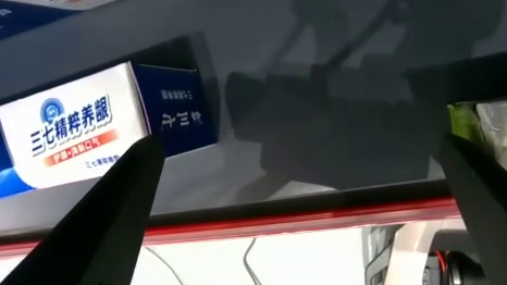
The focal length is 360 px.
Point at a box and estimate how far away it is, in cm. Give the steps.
Pixel: (41, 143)
Edge pixels: (49, 89), (75, 181)
Size in the image = sqrt((75 - 49)^2 + (181 - 89)^2) = 96 px
True size ≈ 3.8 cm
Distance = focal length * true size / size in the image = 360 * 3.8 / 96 = 14.2 cm
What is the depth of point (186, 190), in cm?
20.0
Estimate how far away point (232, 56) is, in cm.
18.3
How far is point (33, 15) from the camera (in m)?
0.189
